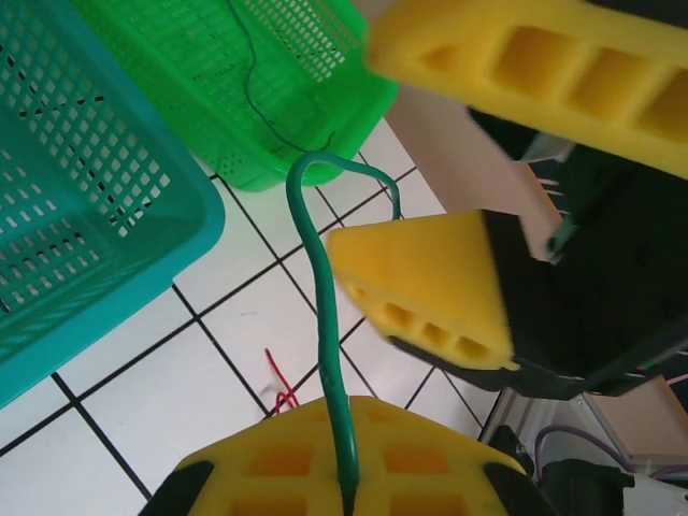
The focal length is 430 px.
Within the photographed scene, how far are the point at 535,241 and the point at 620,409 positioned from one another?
30.5cm

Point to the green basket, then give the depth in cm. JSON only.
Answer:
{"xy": [312, 129], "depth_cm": 48.9}

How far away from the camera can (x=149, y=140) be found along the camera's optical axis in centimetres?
26.1

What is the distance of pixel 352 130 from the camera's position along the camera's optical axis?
40.0cm

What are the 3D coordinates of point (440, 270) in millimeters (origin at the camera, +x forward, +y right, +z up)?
(132, 31, -3)

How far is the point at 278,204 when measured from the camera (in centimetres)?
43.4

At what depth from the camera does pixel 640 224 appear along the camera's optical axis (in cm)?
10.9

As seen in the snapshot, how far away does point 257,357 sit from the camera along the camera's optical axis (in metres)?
0.363

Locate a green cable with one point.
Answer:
(319, 283)

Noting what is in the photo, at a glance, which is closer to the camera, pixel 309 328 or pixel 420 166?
pixel 309 328

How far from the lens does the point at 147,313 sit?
32.1cm

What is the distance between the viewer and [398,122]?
0.653m

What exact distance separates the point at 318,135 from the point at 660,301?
1.350 feet

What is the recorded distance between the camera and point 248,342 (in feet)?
1.190

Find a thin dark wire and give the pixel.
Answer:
[247,90]

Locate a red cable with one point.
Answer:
(285, 382)

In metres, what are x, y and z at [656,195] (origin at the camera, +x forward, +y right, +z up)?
(0.106, 0.079, 0.016)

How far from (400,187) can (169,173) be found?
35.8 centimetres

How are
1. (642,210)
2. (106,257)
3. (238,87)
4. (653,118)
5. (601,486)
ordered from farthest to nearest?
(238,87), (601,486), (106,257), (642,210), (653,118)

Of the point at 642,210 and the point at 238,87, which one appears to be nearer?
the point at 642,210

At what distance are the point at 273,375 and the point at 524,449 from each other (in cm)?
34.4
